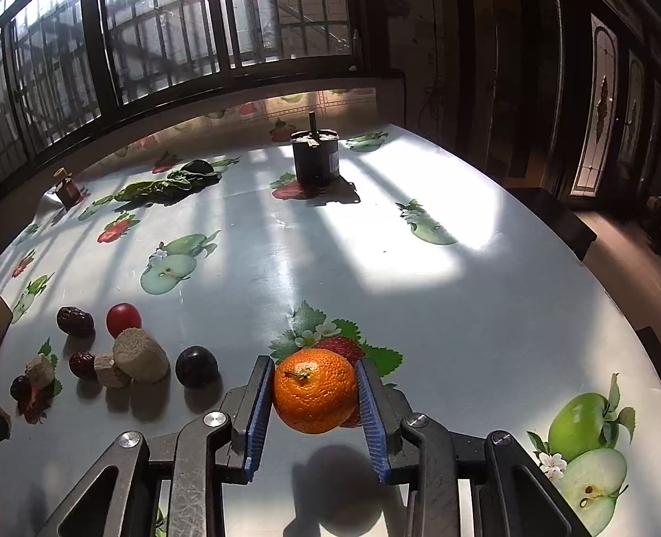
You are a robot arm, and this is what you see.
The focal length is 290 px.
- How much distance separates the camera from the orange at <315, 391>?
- ~9.9 cm
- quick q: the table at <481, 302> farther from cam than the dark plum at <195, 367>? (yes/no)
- yes
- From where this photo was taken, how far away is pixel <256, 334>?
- ~18.6 cm
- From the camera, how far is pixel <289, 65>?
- ~105.4 cm
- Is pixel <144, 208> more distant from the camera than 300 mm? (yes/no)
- yes
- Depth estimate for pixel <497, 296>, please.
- ~19.3 cm
